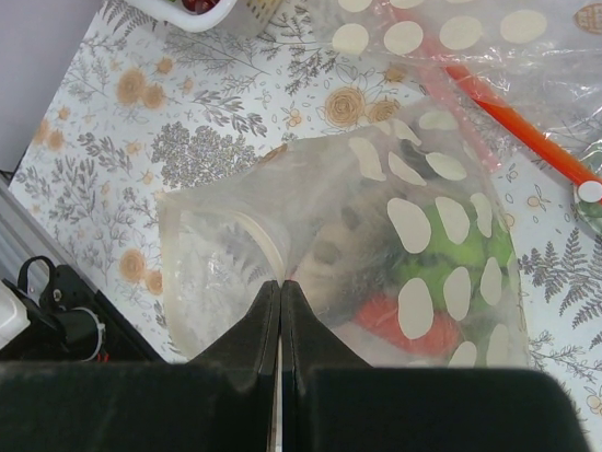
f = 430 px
For this image, determine the depth of the spot at pixel (373, 80). No need to be exact. -> 0.41 metres
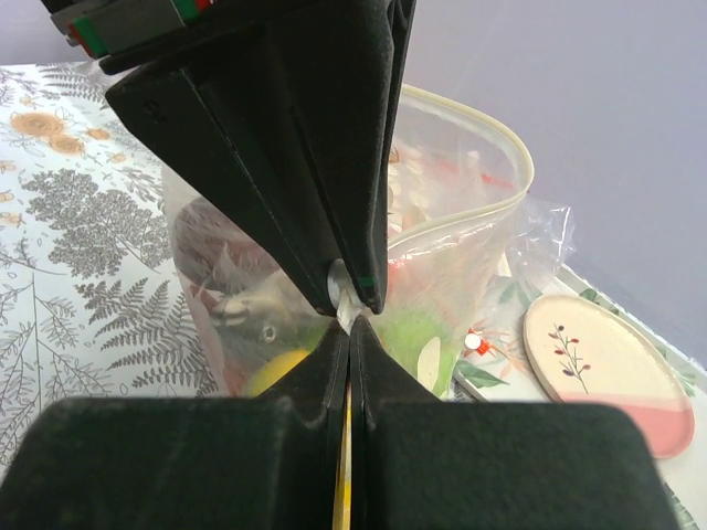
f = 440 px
For this image, determine the depth of the spot at pixel (635, 353). No need to be exact. -> 0.53 metres
